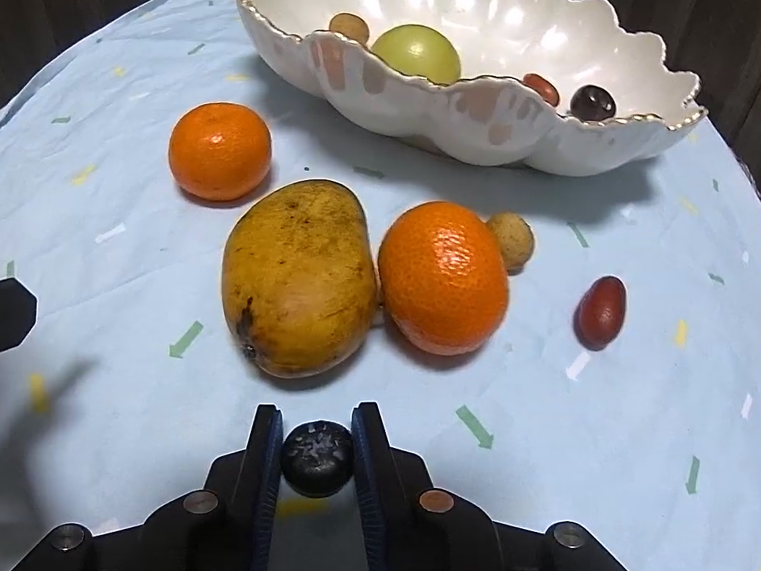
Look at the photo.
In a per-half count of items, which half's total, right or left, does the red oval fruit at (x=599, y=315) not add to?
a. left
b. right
a
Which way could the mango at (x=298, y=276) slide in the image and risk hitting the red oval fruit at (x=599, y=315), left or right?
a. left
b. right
b
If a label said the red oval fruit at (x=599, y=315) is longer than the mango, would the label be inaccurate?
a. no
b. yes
b
